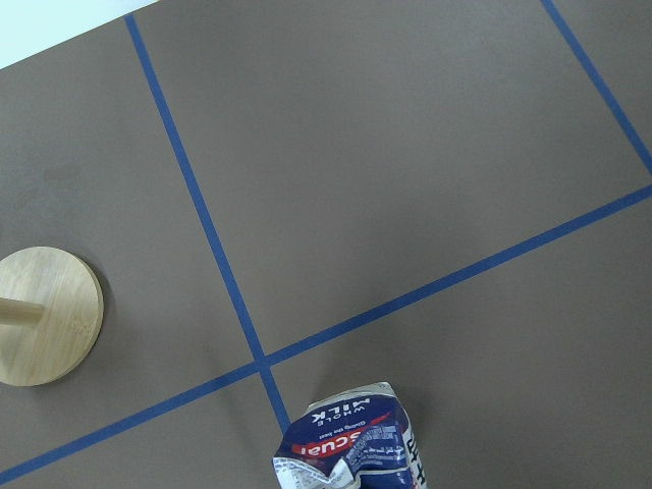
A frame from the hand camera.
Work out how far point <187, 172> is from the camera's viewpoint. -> about 0.466 metres
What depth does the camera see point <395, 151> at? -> about 0.455 metres
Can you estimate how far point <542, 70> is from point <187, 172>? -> about 0.361 metres
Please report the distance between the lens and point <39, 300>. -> about 0.434 metres
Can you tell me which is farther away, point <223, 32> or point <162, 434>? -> point <223, 32>
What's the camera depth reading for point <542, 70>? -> about 0.462 metres
